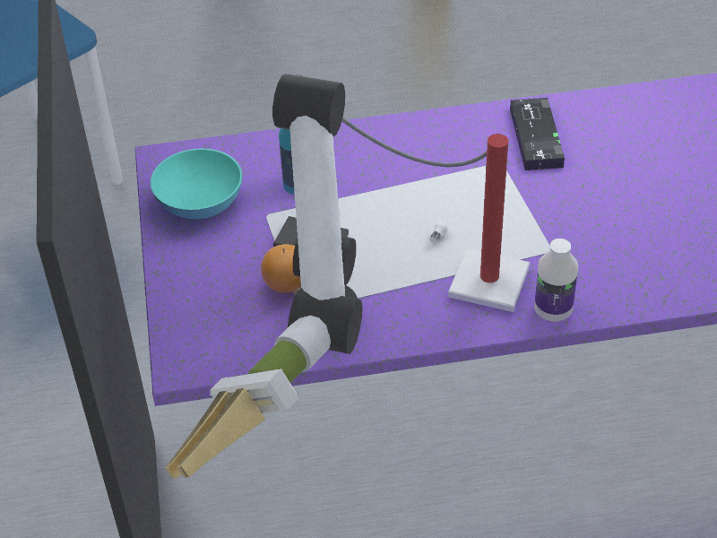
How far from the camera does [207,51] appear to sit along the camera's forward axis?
3863mm

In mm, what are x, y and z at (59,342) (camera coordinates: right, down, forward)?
(-698, 170, 3083)

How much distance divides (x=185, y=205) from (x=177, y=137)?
1.454 metres

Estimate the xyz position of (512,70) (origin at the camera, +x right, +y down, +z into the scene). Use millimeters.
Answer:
(437, -565, 3759)

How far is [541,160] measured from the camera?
2.204m

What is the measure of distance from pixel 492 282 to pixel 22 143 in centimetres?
196.6

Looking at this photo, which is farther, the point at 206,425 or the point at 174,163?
the point at 174,163

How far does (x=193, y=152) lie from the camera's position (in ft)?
7.215

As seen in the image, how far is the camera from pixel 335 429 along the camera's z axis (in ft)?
9.452

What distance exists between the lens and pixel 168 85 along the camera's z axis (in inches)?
147.81

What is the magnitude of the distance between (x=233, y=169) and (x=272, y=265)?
261mm

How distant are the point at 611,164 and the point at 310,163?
2.495 ft

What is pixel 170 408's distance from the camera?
115.58 inches

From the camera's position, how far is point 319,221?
64.00 inches

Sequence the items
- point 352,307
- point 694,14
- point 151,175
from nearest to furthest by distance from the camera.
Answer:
point 352,307 → point 151,175 → point 694,14

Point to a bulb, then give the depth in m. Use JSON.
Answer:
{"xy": [438, 231], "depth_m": 2.093}

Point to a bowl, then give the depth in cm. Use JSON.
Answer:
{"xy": [196, 183], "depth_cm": 220.9}

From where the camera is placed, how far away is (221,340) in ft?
6.469

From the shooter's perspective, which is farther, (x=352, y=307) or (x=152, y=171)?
(x=152, y=171)
